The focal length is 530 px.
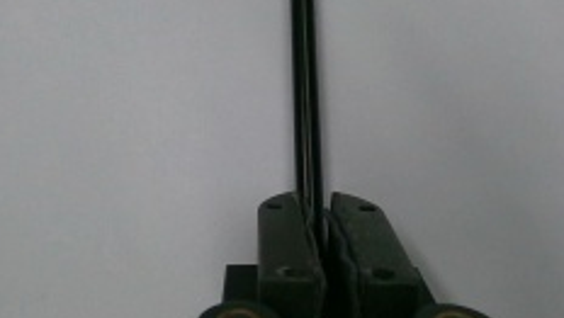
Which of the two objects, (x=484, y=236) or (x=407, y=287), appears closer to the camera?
(x=407, y=287)

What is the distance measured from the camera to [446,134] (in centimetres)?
12.1

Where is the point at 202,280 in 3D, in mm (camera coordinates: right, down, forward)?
(-17, 26, 110)

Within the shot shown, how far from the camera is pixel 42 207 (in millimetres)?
116

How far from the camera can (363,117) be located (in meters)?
0.123

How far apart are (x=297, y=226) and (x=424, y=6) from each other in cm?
7.4

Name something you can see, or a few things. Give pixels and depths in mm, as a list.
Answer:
- rod [302, 52]: 128 mm

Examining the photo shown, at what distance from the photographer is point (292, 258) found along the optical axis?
0.256ft

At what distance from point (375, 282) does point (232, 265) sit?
34 millimetres

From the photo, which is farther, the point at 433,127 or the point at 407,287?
the point at 433,127

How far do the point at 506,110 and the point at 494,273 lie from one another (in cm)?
3.8

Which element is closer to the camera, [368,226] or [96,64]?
[368,226]

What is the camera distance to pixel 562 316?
4.21 inches

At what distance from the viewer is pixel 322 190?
0.101 m

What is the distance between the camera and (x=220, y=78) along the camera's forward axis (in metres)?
0.127

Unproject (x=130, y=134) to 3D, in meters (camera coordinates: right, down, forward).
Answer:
(-0.035, -0.006, 0.122)

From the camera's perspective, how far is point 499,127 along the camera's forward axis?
0.399ft

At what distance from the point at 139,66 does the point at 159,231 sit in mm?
42
